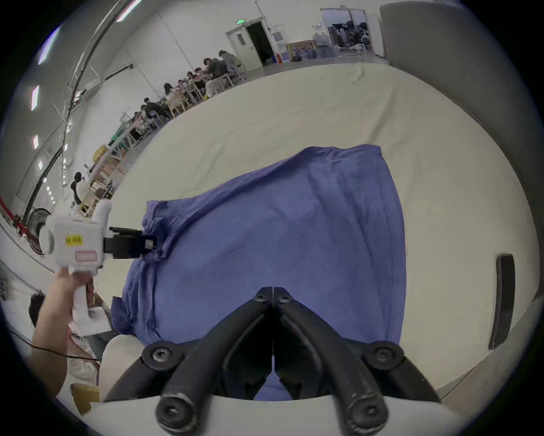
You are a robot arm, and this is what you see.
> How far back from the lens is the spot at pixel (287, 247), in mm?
Approximately 203 millimetres
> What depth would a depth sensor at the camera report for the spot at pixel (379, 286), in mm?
Approximately 143 millimetres
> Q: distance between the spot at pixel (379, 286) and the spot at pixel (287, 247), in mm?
Approximately 123 millimetres
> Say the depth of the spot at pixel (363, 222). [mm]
Approximately 183 millimetres
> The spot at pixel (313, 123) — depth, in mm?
Approximately 333 millimetres
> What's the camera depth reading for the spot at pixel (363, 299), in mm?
Approximately 142 millimetres
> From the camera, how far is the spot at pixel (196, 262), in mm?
Approximately 236 millimetres
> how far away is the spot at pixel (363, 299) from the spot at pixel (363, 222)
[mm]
Approximately 94 millimetres
